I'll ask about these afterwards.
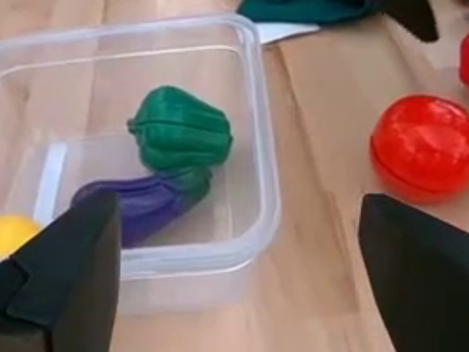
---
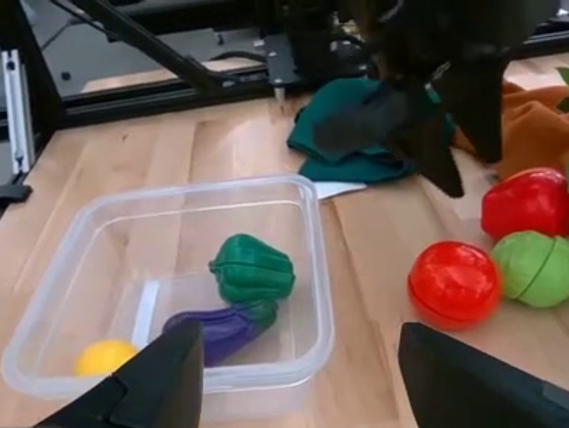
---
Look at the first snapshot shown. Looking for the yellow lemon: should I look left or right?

left

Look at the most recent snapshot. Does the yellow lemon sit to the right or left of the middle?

left

